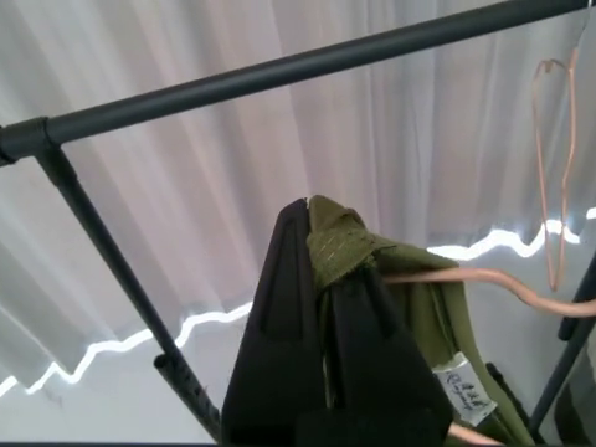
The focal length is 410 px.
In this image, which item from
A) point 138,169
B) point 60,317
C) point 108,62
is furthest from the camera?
point 60,317

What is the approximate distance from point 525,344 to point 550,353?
0.066m

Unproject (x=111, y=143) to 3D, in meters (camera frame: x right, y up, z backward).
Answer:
(-0.477, 0.204, -0.997)

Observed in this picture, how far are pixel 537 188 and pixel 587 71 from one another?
400 millimetres

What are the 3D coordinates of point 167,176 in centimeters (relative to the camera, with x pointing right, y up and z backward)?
(-36.8, 13.0, -110.9)

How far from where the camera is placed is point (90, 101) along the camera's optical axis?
874 millimetres

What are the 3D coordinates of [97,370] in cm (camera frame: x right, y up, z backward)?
(-73.4, -54.0, -141.9)

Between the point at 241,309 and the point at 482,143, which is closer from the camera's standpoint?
the point at 482,143

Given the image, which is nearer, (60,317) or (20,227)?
(20,227)

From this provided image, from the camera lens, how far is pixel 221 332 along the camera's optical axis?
1484 mm

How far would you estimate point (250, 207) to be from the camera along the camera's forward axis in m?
1.238

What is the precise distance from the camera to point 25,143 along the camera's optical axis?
13.62 inches

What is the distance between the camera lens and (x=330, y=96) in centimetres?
104.3

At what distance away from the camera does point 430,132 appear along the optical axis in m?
1.154

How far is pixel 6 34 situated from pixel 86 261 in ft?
2.257

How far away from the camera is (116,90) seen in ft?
2.827

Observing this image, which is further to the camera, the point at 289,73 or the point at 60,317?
the point at 60,317

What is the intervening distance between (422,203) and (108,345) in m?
1.252

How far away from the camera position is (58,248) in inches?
45.73

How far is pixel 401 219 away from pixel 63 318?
1231 millimetres

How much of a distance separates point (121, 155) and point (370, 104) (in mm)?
672

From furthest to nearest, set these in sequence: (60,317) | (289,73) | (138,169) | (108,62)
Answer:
1. (60,317)
2. (138,169)
3. (108,62)
4. (289,73)

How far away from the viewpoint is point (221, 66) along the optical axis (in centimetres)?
89.2
